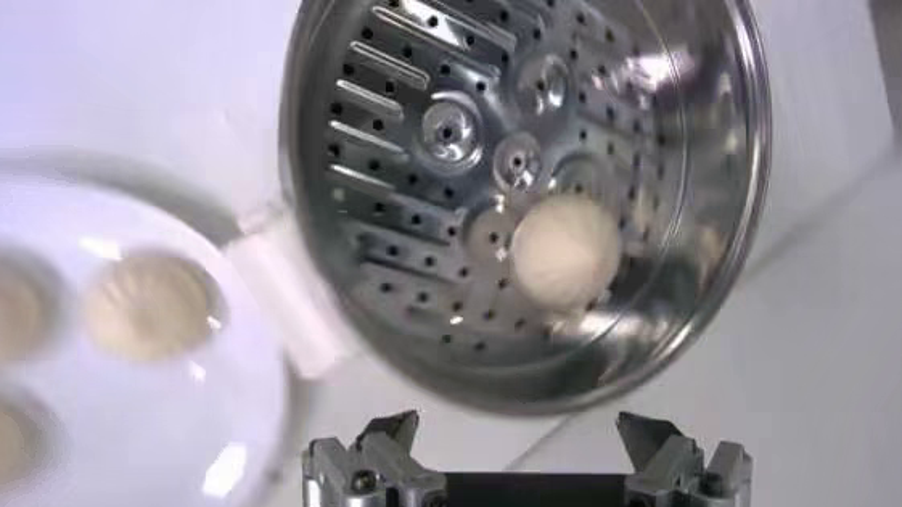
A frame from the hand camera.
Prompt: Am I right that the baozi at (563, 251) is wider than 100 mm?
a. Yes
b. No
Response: b.

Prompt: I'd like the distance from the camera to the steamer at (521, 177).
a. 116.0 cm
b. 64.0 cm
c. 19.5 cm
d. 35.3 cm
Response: d.

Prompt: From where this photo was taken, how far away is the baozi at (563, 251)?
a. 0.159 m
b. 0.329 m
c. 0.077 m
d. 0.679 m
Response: b.

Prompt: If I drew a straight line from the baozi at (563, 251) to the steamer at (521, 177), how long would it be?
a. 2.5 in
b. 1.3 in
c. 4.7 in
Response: a.

